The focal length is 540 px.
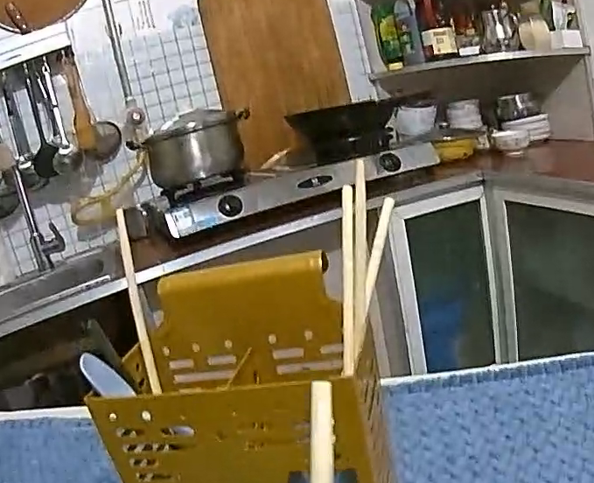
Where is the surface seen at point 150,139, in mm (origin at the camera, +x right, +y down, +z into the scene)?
(-356, -259, 1285)

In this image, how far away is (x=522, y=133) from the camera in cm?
158.1

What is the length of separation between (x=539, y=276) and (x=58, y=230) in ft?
4.45

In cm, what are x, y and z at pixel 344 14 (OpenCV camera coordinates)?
(15.6, -81.0, 178.7)

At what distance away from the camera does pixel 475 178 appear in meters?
1.35

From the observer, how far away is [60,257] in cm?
150.8

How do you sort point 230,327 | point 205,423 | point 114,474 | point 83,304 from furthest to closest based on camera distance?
1. point 83,304
2. point 114,474
3. point 230,327
4. point 205,423

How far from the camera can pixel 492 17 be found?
1538 millimetres

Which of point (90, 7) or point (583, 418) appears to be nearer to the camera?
point (583, 418)

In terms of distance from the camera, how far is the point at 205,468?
26.6 centimetres

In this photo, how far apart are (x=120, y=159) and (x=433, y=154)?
91.4cm

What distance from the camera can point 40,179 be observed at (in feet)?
4.71

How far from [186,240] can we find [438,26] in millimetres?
1085

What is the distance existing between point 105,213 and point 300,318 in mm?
1373

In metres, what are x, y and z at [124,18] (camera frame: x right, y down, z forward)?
(-0.532, -0.716, 1.534)

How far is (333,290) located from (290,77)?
77.5cm

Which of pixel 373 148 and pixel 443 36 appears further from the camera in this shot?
pixel 443 36

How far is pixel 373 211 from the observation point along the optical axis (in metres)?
1.29

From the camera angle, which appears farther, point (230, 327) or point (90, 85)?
point (90, 85)

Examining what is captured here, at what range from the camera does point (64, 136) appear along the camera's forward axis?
1.40 meters

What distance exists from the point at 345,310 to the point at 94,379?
0.14 meters

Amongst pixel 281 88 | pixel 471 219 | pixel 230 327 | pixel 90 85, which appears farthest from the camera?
pixel 281 88

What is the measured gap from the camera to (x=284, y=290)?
0.31 meters
